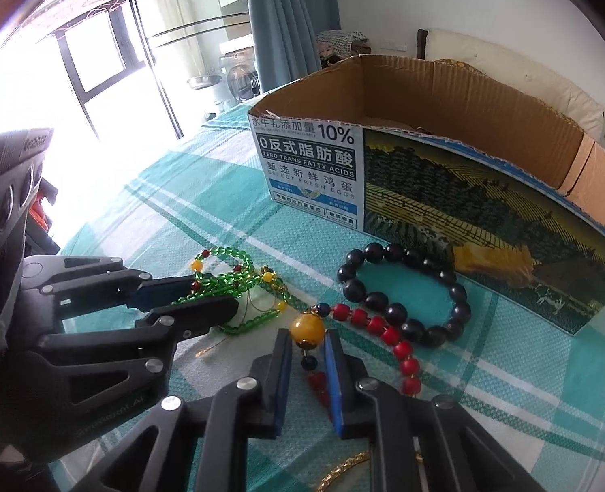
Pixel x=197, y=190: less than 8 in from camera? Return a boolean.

false

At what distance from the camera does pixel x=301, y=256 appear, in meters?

0.166

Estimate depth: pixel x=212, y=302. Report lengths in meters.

0.126

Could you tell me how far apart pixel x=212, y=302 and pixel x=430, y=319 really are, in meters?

0.122

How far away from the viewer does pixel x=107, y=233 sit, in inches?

9.3

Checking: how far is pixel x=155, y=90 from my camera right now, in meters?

1.099

